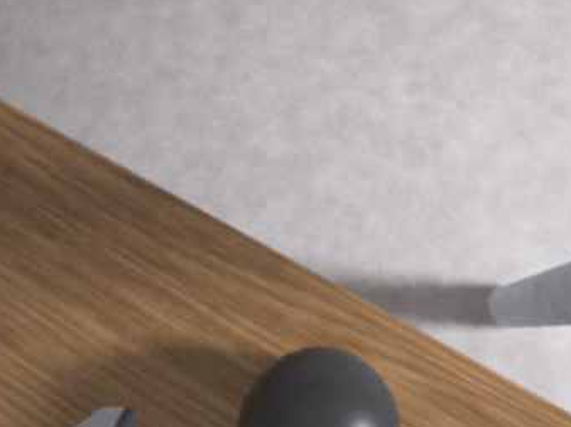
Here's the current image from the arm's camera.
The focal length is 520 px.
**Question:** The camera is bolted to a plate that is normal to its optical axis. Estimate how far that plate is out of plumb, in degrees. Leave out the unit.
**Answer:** 74

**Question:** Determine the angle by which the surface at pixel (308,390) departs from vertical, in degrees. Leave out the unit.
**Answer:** 55

